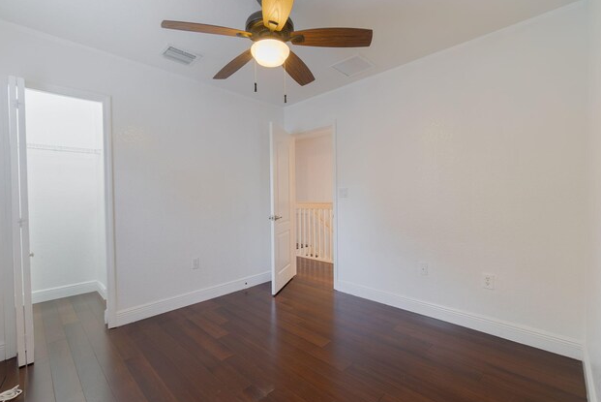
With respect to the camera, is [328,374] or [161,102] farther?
[161,102]

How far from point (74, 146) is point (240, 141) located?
6.85 ft

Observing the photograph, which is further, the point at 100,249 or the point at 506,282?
the point at 100,249

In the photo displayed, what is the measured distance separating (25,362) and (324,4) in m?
3.31

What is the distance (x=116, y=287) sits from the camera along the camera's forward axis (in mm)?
2520

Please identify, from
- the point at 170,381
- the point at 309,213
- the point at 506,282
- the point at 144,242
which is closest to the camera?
the point at 170,381

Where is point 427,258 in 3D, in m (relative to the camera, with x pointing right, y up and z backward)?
(1.25, -0.56, -2.67)

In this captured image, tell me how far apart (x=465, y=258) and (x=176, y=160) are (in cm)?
304

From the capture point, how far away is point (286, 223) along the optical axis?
377cm

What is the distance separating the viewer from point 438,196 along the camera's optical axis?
2587mm

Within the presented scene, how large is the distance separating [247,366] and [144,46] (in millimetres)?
2755

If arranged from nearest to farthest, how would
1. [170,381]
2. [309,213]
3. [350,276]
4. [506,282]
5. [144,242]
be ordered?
[170,381], [506,282], [144,242], [350,276], [309,213]

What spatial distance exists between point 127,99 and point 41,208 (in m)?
1.87

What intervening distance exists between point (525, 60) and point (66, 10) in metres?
3.42

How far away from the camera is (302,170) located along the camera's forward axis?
6735mm

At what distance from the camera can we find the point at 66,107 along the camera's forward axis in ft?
10.8

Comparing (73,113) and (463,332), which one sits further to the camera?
(73,113)

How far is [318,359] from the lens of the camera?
78.3 inches

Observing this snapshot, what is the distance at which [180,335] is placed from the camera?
2.36m

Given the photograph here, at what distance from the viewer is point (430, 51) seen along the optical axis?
252cm

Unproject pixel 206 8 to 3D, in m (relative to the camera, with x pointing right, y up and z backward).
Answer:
(-0.66, 1.35, -1.87)

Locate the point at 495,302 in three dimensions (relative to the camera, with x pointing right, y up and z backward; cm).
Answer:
(165, -86, -229)

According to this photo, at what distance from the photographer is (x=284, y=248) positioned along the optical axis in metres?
3.64
